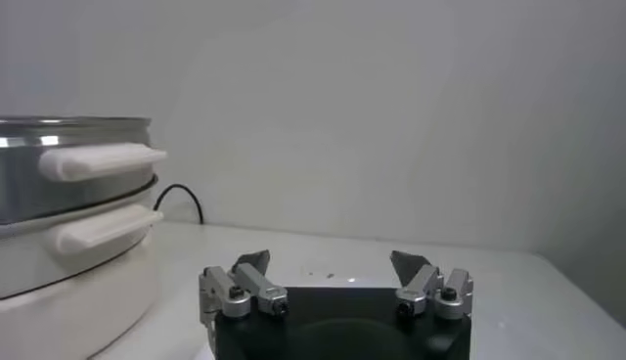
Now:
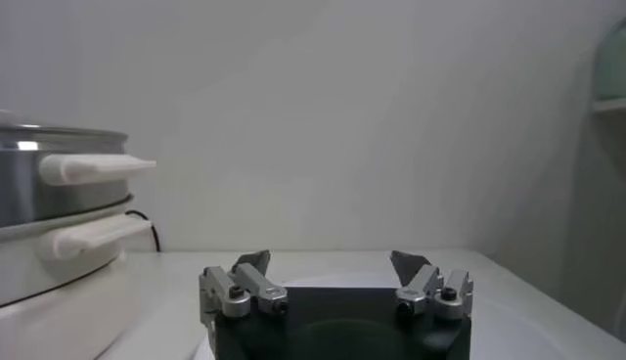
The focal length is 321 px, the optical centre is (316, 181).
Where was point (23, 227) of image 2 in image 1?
[26, 224]
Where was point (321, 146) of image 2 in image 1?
[367, 126]
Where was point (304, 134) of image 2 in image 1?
[349, 112]
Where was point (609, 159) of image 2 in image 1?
out of view
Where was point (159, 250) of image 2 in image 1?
[202, 222]
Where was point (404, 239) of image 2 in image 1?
[455, 235]
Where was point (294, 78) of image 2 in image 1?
[341, 48]
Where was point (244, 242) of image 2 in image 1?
[281, 222]
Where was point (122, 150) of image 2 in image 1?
[145, 134]
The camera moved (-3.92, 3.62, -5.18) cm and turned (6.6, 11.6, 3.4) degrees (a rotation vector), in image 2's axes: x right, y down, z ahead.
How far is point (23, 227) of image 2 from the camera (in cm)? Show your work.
In image 1: (26, 224)
Lens distortion: small
With the camera's turn undone = (26, 224) rotated by (-6.6, -11.6, -3.4) degrees = (-128, 304)
Parallax in x = -128 - 23 = -151 px
Pixels from centre = -128 - 316 = -444 px
Depth = (focal length · move right - pixels from centre · move ahead) / parallax = (321 · (-3.92) - (-444) · (-5.18)) / (-151) = (-1258.32 - 2299.92) / (-151) = -3558.24 / (-151) = 23.6 cm
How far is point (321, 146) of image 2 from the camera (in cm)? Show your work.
In image 1: (367, 126)
Lens distortion: small
With the camera's turn undone = (367, 126) rotated by (-6.6, -11.6, -3.4) degrees = (299, 163)
Parallax in x = 299 - 321 = -22 px
Pixels from centre = 299 - 316 = -17 px
Depth = (focal length · move right - pixels from centre · move ahead) / parallax = (321 · (-3.92) - (-17) · (-5.18)) / (-22) = (-1258.32 - 88.06) / (-22) = -1346.38 / (-22) = 61.2 cm
